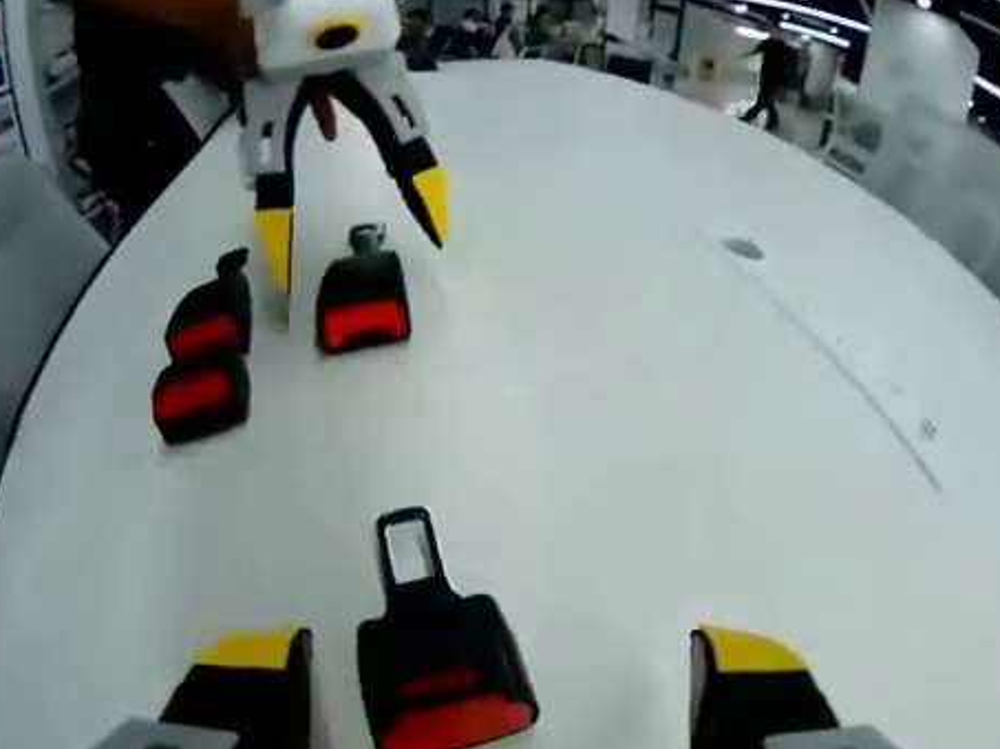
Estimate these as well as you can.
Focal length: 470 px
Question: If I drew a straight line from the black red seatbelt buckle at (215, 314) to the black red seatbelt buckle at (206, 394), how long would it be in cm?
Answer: 5.9 centimeters.

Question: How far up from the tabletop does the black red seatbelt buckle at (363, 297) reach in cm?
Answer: 3.2 centimeters.

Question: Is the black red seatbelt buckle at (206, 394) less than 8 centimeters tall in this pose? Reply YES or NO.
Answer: YES.

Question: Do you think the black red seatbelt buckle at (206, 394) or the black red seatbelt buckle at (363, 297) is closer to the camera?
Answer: The black red seatbelt buckle at (206, 394).

